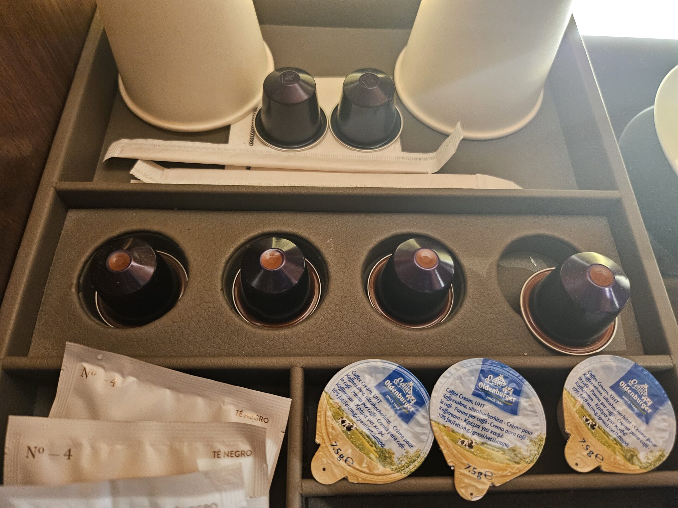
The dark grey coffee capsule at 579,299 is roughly 36mm across.
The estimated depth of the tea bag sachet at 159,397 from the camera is 202mm.
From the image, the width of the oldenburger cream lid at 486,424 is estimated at 43mm.
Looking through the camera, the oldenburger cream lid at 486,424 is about 199mm away.
